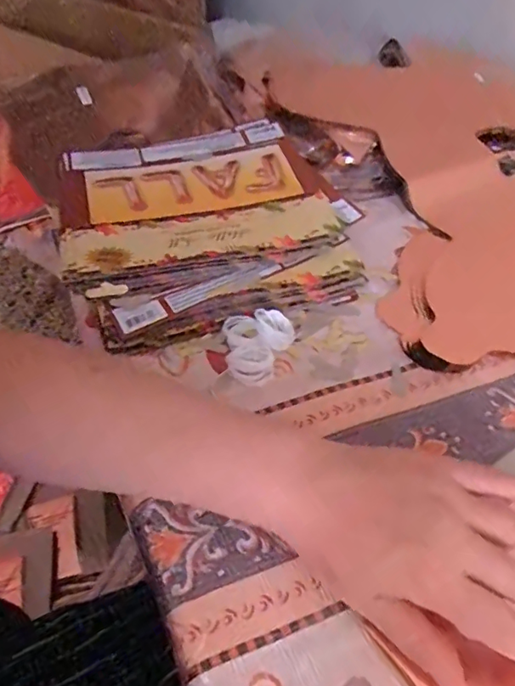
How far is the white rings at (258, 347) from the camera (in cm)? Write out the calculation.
Edges: (258, 308), (258, 385)
Actual size ≈ 5.4 cm
Apparent size = 385 − 308 = 77 px
Focal length ≈ 530 px
Depth = focal length × actual size / apparent size = 530 × 5.4 / 77 = 37.2 cm
